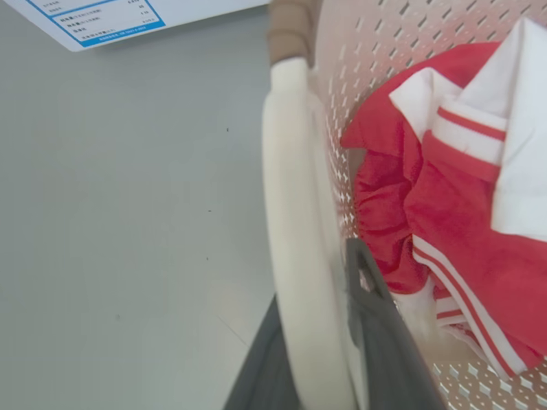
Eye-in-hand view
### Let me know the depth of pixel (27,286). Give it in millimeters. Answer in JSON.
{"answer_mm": 294}

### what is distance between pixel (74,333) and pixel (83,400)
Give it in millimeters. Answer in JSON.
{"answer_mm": 51}

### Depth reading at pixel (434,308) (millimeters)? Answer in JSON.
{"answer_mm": 179}

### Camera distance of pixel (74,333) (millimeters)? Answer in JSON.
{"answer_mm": 282}

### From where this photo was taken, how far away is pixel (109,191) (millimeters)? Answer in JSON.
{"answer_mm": 285}

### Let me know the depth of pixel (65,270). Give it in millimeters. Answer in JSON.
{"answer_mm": 288}

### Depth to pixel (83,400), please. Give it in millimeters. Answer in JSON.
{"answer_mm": 279}

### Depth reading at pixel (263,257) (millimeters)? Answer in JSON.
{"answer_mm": 258}

